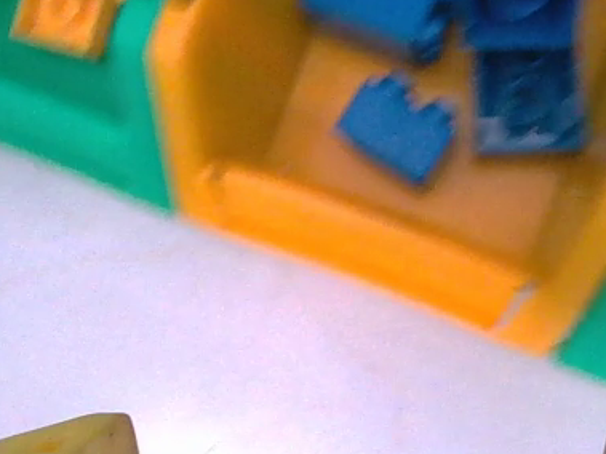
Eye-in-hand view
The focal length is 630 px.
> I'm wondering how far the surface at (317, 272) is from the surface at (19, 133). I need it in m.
0.108 meters.
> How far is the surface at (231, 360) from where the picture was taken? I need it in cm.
22.9 centimeters.
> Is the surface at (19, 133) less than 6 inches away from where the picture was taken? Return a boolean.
False
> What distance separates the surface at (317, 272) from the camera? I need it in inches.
8.8 inches.
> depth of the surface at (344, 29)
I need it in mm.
200 millimeters.
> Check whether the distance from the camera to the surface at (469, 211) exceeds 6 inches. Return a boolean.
True
